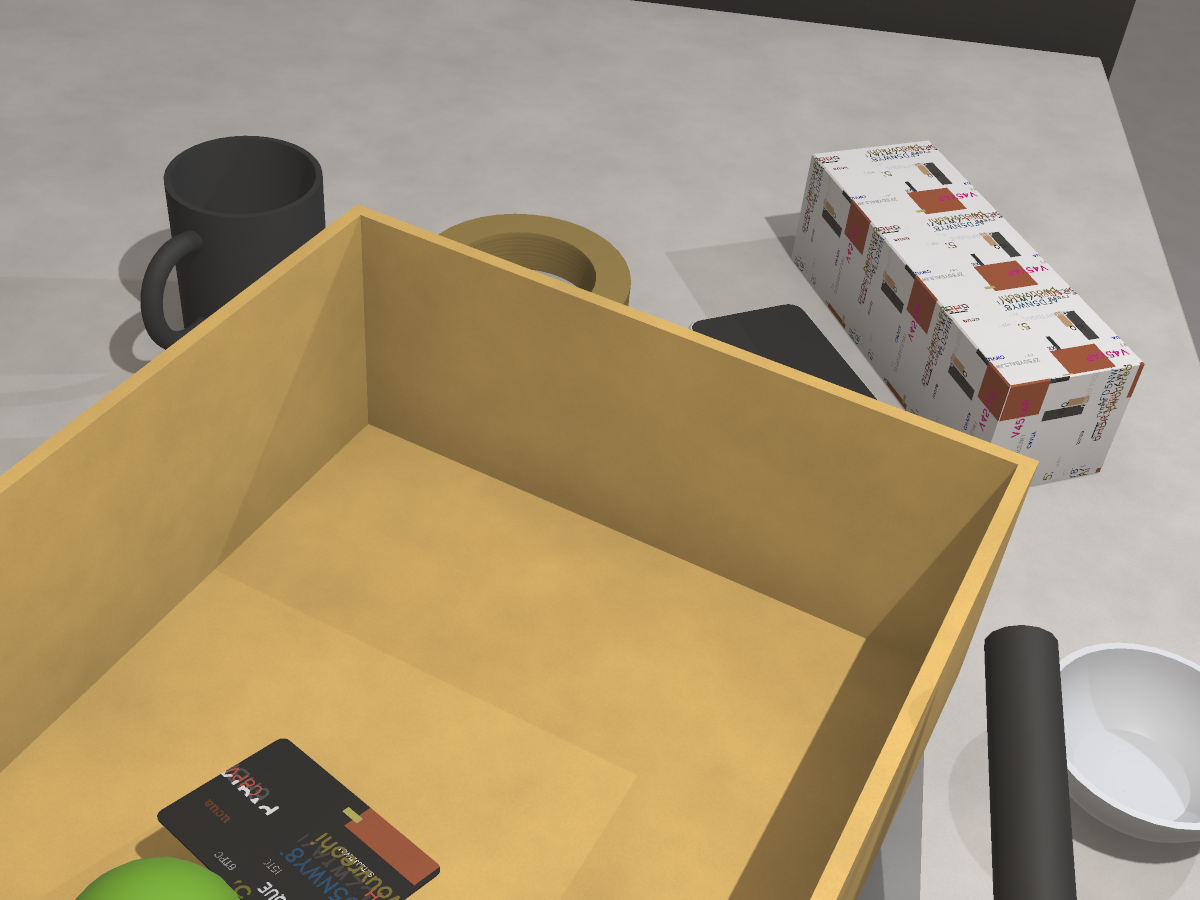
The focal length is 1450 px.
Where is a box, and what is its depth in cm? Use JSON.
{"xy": [961, 308], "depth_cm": 68.7}
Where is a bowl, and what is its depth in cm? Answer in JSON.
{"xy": [1134, 739], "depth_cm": 58.5}
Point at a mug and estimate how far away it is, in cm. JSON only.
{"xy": [225, 239], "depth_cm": 67.0}
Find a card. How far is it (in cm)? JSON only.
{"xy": [295, 833], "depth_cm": 48.6}
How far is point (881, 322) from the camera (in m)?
0.74
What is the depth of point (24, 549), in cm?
49.7
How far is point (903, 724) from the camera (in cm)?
43.3
